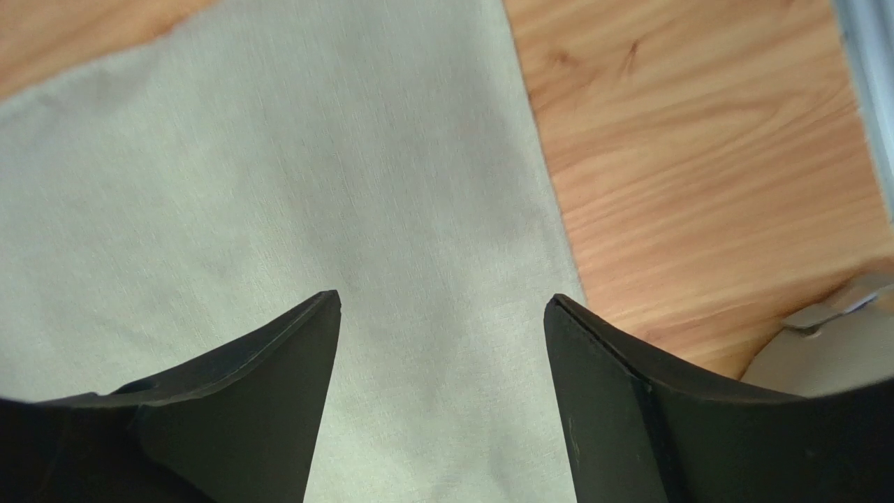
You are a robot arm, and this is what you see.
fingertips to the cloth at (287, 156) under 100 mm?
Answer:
Nope.
